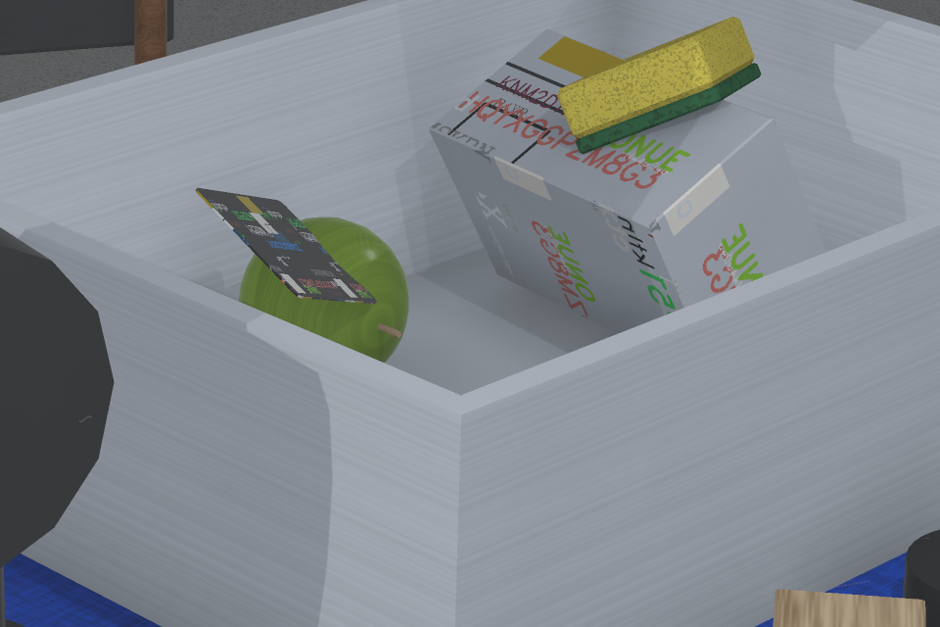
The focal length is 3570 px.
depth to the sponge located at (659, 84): 1319 millimetres
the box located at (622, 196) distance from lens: 1306 millimetres
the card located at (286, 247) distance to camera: 1264 millimetres
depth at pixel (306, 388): 1081 millimetres
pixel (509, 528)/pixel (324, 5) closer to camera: pixel (509, 528)
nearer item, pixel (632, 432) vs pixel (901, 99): pixel (632, 432)
